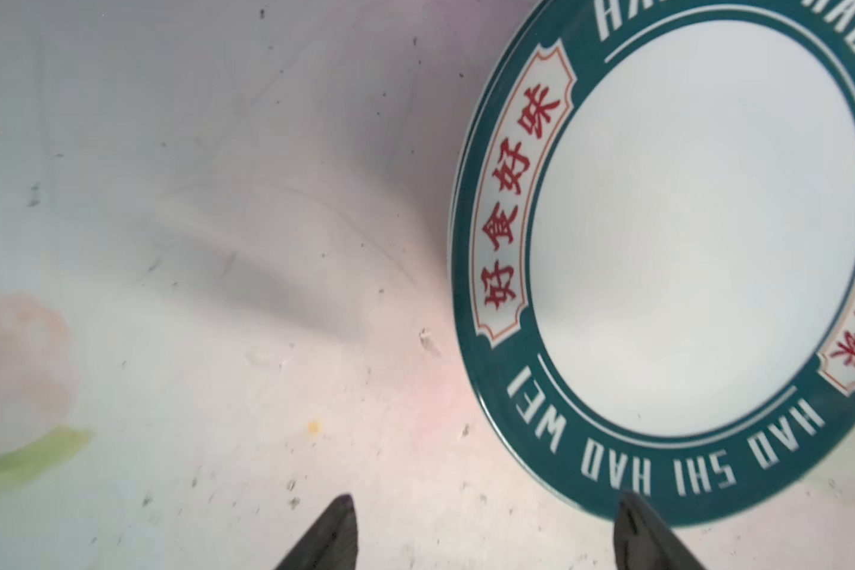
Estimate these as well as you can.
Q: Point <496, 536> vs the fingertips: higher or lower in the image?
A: In the image, point <496, 536> appears lower than the fingertips.
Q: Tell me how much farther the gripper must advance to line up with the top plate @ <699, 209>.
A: Around 74 mm forward.
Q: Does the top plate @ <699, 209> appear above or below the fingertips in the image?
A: In the image, the top plate @ <699, 209> is above the fingertips.
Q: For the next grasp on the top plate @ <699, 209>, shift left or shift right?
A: Right!
